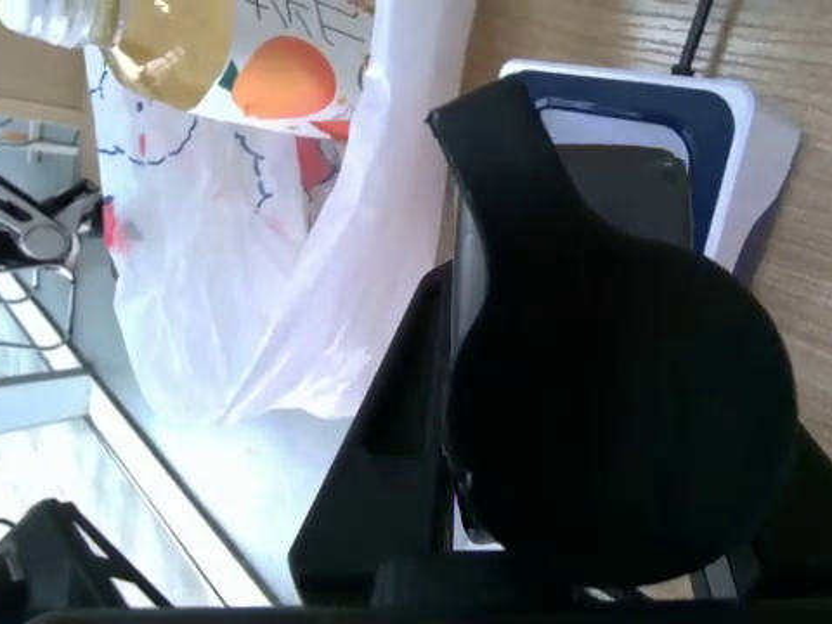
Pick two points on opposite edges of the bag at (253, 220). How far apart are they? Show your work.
Actual size ~ 17.6 cm
Edges: (106, 236), (442, 200)
Size in pixels = sqrt((442 - 106)**2 + (236 - 200)**2) = 338 px
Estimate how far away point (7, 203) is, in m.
1.467
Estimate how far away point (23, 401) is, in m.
2.460
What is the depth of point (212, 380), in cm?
29.3
